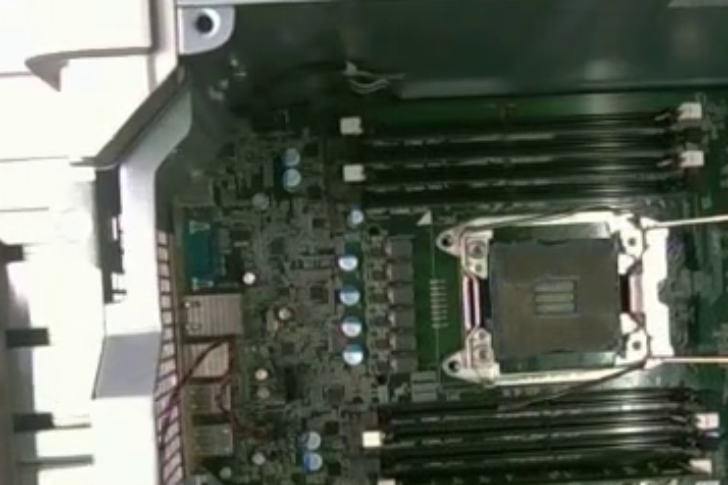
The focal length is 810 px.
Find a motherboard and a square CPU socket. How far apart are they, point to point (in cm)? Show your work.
Motherboard: pixel (531, 345), depth ≈ 36.0 cm
Square CPU socket: pixel (553, 290), depth ≈ 36.0 cm
Gap in the image plane ≈ 2.7 cm
Depth gap = 36.0 - 36.0 = 0.0 cm
Distance = √(gap in the image plane² + depth gap²) = √(2.7² + 0.0²) = 2.7 cm
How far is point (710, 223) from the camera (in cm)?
36.0
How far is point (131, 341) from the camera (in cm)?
22.1
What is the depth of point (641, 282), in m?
0.354
